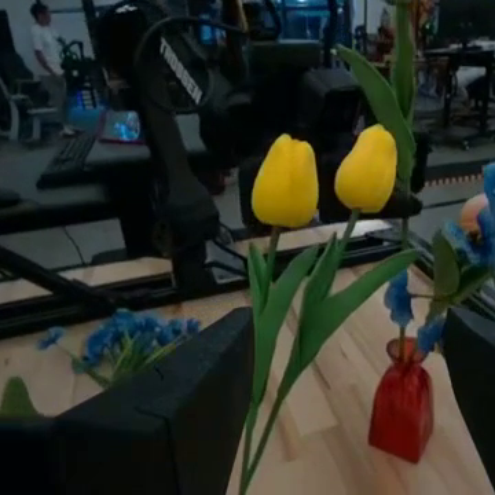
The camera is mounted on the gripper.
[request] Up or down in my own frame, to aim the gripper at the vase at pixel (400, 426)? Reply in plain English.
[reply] Move the gripper down.
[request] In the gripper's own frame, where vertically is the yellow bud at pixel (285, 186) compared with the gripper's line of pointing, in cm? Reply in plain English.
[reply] A correction of 0.8 centimetres up.
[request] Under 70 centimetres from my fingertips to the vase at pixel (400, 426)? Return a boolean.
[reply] true
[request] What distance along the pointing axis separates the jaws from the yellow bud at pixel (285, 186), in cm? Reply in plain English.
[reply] About 11.7 centimetres along the axis.
